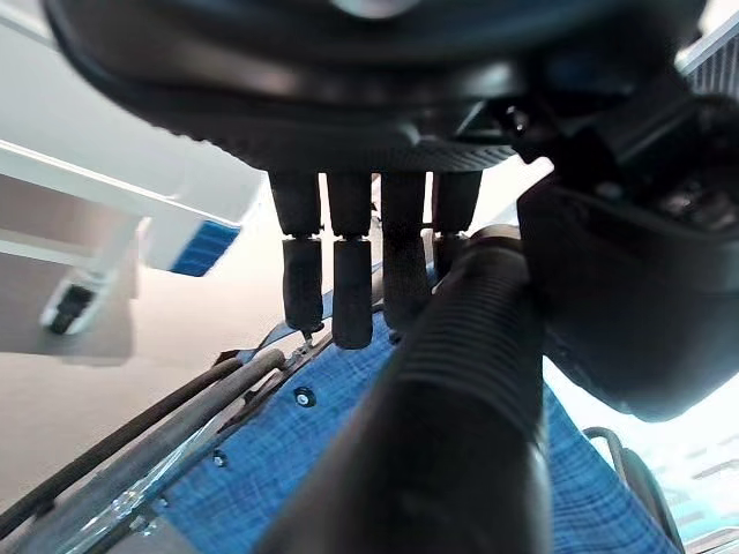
Query: At what distance from the camera does the surface at (357, 263) appear in inches? Reply in plain English.
Result: 5.1 inches from the camera.
Query: What's the camera-distance offset of the surface at (380, 162) beyond the surface at (570, 69) in inches? Reply in plain English.
Result: That's about 1.2 inches.
Query: Compute the depth of the surface at (408, 134) in camera coordinates. Give it in inches. Reply in plain English.
Result: It's roughly 2.4 inches from the lens.
Query: Hey, which is nearer the camera, the surface at (475, 287) or the surface at (437, 407)? Reply in plain English.
Result: the surface at (437, 407)
Query: camera to the surface at (284, 286) distance pls
Give it in inches. Reply in plain English.
Result: Maybe 5.3 inches.
